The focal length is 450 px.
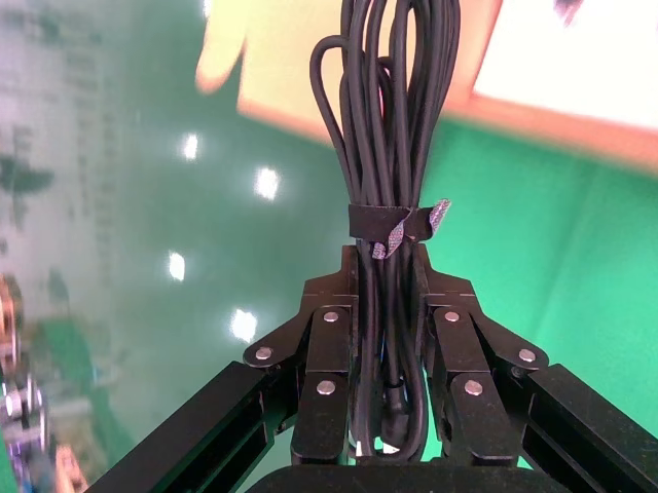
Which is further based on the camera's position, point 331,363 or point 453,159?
point 453,159

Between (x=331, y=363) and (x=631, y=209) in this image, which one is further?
(x=631, y=209)

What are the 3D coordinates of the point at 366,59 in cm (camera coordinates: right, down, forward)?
(1.2, -5.7, 13.5)

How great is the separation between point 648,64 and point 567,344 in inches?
6.33

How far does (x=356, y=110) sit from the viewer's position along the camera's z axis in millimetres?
137

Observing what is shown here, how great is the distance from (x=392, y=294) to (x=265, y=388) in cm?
5.9

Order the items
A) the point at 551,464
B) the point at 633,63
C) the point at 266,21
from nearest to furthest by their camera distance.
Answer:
the point at 551,464, the point at 633,63, the point at 266,21

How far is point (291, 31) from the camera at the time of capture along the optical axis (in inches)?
13.10

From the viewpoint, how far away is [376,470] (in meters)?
0.068

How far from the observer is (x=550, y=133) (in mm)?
252

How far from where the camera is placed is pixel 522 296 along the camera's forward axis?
277mm

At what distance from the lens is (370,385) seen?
14.6 cm

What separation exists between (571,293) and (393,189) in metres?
0.173

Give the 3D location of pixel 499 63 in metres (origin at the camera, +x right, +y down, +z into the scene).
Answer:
(0.105, -0.113, 0.270)

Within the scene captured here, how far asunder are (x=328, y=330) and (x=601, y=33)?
0.758 ft

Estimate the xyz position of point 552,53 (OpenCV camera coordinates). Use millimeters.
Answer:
(129, -111, 248)

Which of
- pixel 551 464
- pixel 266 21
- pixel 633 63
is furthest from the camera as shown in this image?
pixel 266 21

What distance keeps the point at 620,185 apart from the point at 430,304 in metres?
0.177

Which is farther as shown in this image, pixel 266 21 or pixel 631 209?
pixel 266 21

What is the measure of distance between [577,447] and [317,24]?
30.8 centimetres

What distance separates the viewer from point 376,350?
148 mm

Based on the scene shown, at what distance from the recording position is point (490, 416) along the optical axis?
0.272ft

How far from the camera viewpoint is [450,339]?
0.357 feet
